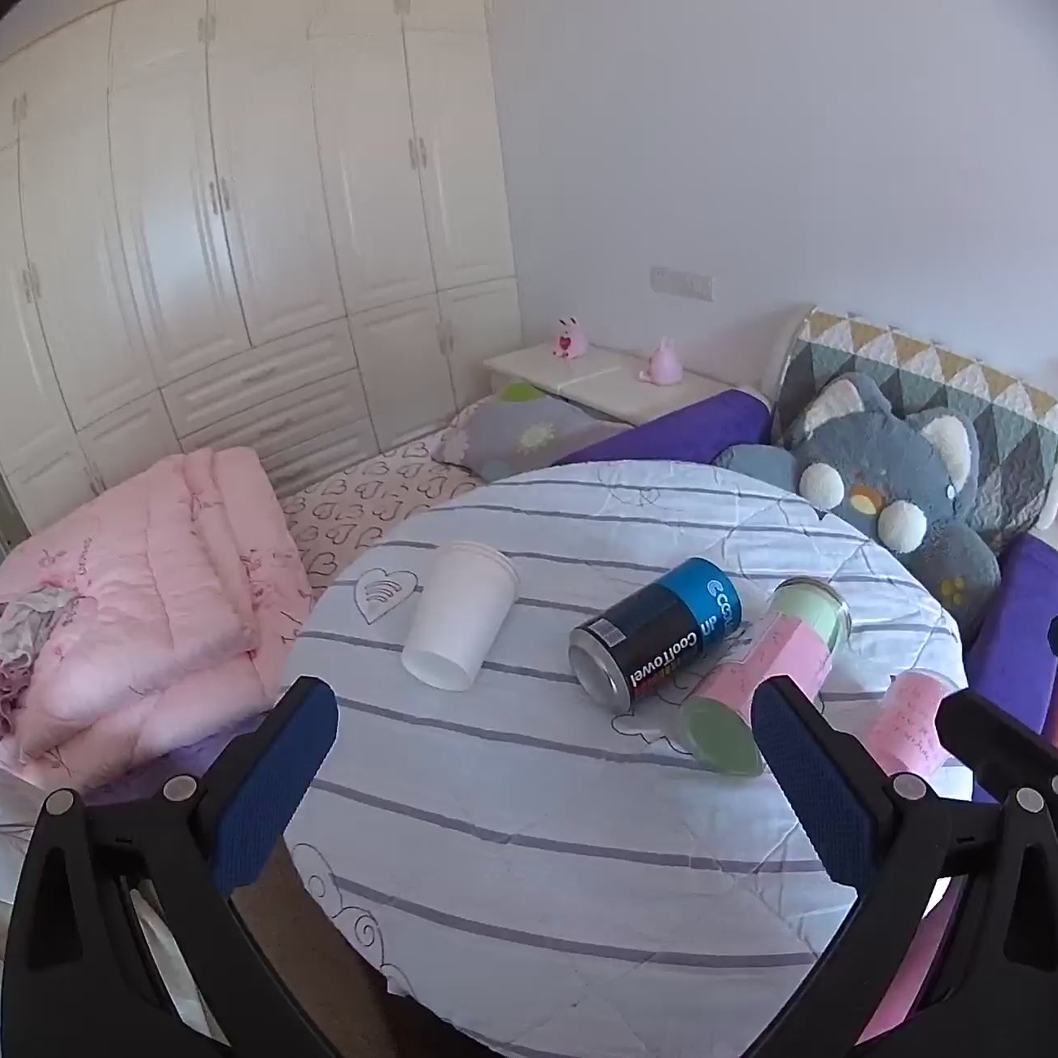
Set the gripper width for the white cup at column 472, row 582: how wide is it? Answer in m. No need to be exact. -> approximately 0.06 m
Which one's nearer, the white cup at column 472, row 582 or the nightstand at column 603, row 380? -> the white cup
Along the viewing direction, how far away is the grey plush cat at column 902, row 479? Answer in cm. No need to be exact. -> approximately 73 cm
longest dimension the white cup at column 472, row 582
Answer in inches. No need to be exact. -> approximately 4 in
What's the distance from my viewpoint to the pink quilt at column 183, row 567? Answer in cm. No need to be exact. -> approximately 80 cm
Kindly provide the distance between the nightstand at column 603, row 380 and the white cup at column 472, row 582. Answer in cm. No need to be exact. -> approximately 133 cm
